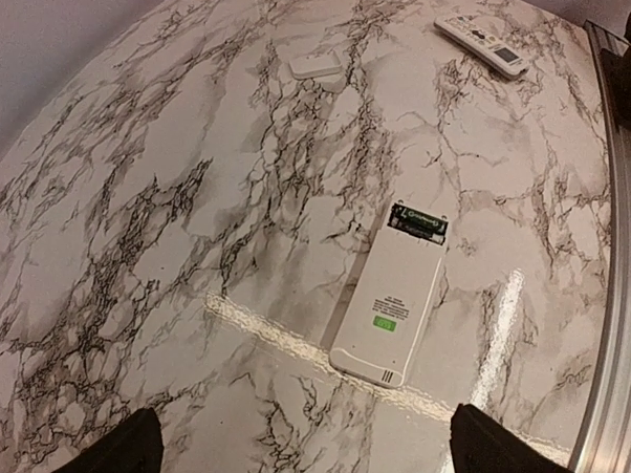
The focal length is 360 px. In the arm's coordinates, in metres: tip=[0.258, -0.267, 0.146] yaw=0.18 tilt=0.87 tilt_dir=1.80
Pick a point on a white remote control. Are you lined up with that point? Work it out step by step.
White remote control: pixel (485, 45)
Spot straight below the gripper: (320, 418)
Gap right in the image ≈ 0.215 m
Gap up in the image ≈ 0.371 m
Image right, in the arm's axes = (cos(yaw), sin(yaw)) = (cos(0.18), sin(0.18)) = (0.984, 0.179)
Image up, in the arm's axes = (-sin(yaw), cos(yaw)) = (-0.179, 0.984)
Move = gap right × image right + gap up × image up = 0.215 × (0.984, 0.179) + 0.371 × (-0.179, 0.984) = (0.145, 0.404) m
Goal = tip + move = (0.258, -0.267) + (0.145, 0.404) = (0.403, 0.137) m
Distance to move = √(0.145² + 0.404²) = 0.429 m
Lined up (within 0.02 m)? 0.429 ≥ 0.02, so no
